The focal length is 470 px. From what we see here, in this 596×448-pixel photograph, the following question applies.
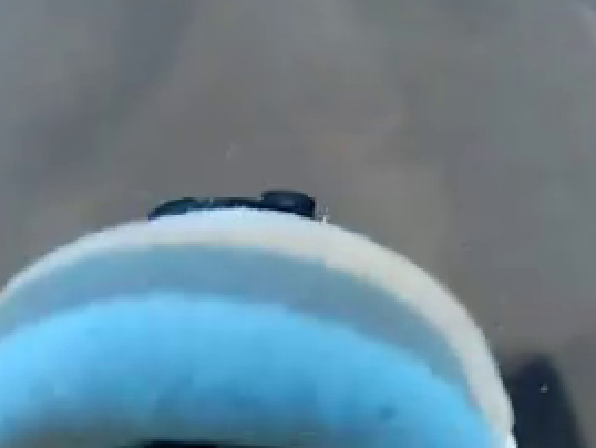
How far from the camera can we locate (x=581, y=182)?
0.159 m

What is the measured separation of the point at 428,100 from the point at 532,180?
4.8 cm

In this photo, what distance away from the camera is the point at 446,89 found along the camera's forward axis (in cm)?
16.8

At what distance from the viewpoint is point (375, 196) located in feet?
0.501

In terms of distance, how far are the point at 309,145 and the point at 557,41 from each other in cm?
13.2

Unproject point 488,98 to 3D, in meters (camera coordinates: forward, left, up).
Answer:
(0.168, -0.072, 0.051)

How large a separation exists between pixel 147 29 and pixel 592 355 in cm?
20.9

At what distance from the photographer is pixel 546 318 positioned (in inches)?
5.61

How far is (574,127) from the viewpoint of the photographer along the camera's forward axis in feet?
0.549

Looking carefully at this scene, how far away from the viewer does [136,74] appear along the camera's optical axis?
0.165m

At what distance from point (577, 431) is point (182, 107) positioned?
180mm

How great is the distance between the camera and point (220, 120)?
15.9 centimetres

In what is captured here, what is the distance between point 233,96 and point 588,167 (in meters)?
0.139

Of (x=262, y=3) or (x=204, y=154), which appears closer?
(x=204, y=154)

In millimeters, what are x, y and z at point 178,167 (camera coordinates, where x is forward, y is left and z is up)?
(153, 40, 20)

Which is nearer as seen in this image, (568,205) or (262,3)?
(568,205)

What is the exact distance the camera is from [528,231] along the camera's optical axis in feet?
0.498

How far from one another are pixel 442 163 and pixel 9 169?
157 millimetres

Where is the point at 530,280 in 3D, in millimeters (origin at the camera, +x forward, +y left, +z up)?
(146, -80, -17)

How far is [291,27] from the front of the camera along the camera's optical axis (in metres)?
0.173
